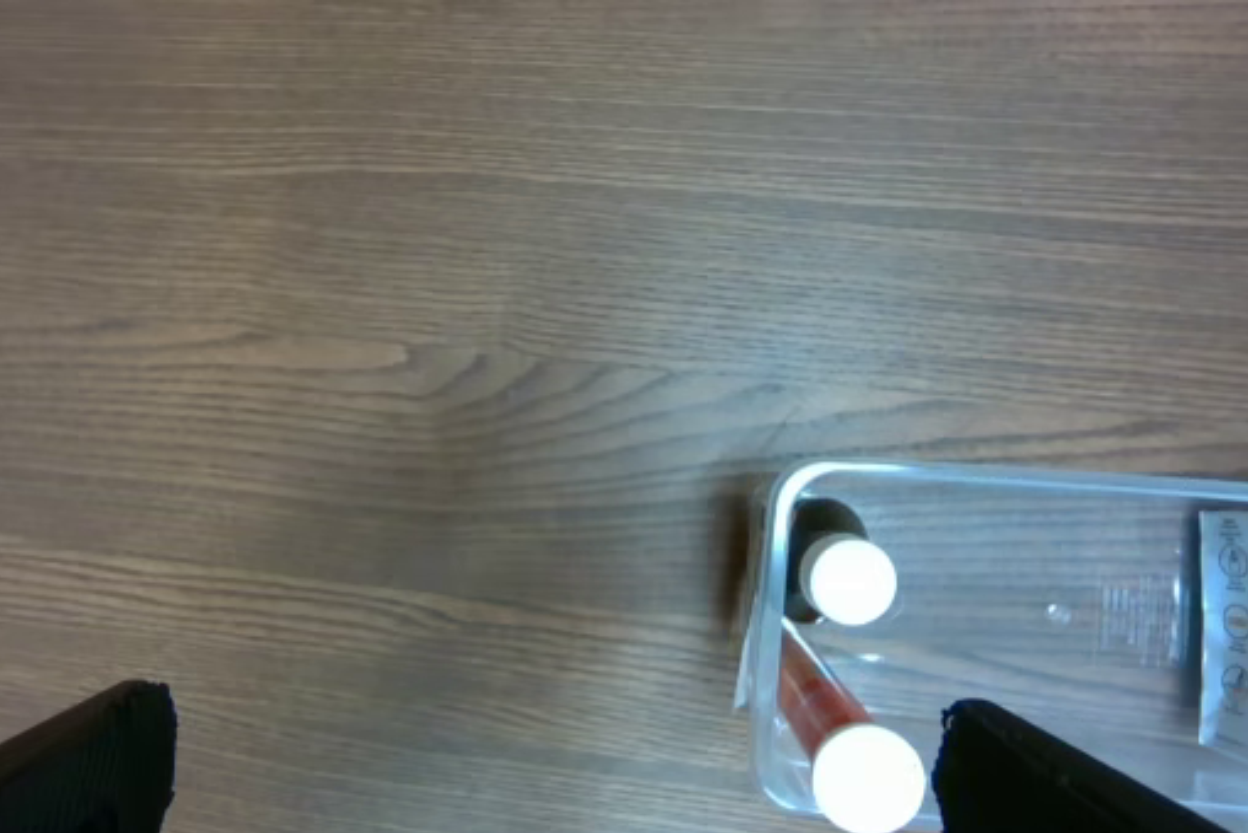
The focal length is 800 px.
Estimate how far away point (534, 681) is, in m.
0.394
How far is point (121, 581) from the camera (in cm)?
40.8
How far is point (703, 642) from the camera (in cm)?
39.0
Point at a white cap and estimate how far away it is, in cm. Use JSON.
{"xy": [870, 775], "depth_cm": 24.9}
